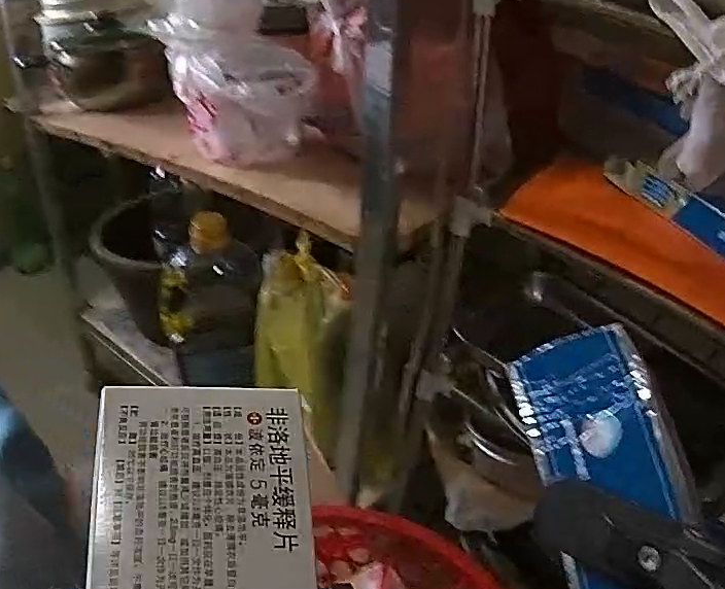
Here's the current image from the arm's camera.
### Tell me the distance between the camera and the spot at (83, 59). Give it in millimeters. No need to be exact.
796 millimetres

### Tell me the distance between the camera and the spot at (670, 531). Give it in millimeters. No need to be exact.
125 millimetres

### Distance of the spot at (670, 531) relative to the spot at (234, 83) in millimeters? No need to be exact.
558 millimetres

### Length of the straight line joining the spot at (649, 99) and the spot at (547, 471) in millimeters? No need to be exact.
522 millimetres

### what is distance between the spot at (706, 532) and the spot at (83, 59)
Give it in millimeters. No need to be exact.
900 millimetres

### Of the spot at (706, 532) and the spot at (234, 83), which one is farther from the camera?
The spot at (234, 83)

### How far is the spot at (649, 99) from me, looking through this camera in millimeters? No need to be exact.
559 millimetres

### Estimate how far from the lens the spot at (547, 471) is. Give it in millimeters. No need to be exact.
163 millimetres

